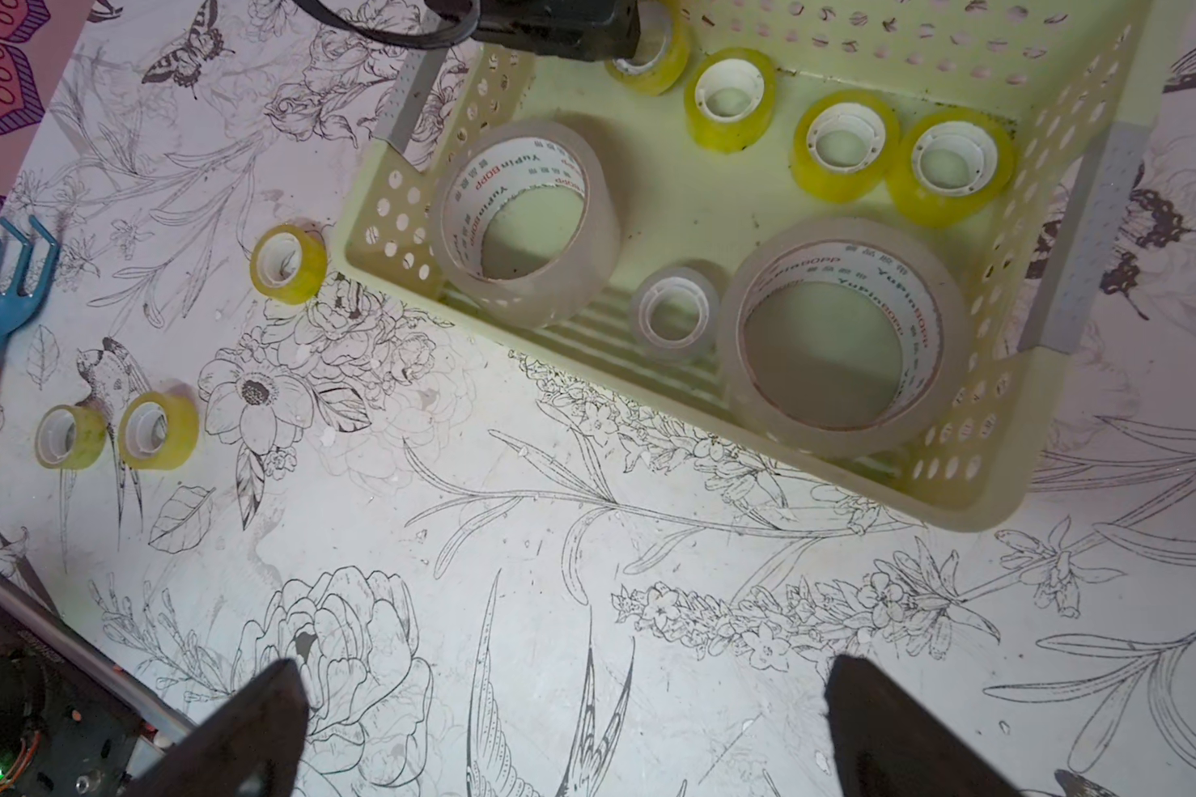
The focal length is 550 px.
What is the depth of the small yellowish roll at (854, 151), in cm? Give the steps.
Actual size ≈ 4.8 cm
Edges: (800, 120), (886, 169)
Size in pixels = √((886 − 800)² + (169 − 120)²) = 99 px
Depth = focal length × actual size ÷ size in pixels = 550 × 4.8 ÷ 99 = 26.7 cm
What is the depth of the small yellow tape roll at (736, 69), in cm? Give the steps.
Actual size ≈ 4.7 cm
Edges: (684, 100), (774, 100)
Size in pixels = 774 − 684 = 90 px
Depth = focal length × actual size ÷ size in pixels = 550 × 4.7 ÷ 90 = 28.7 cm
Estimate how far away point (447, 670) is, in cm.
29.9
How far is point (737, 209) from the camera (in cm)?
29.8
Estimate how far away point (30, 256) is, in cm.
44.2
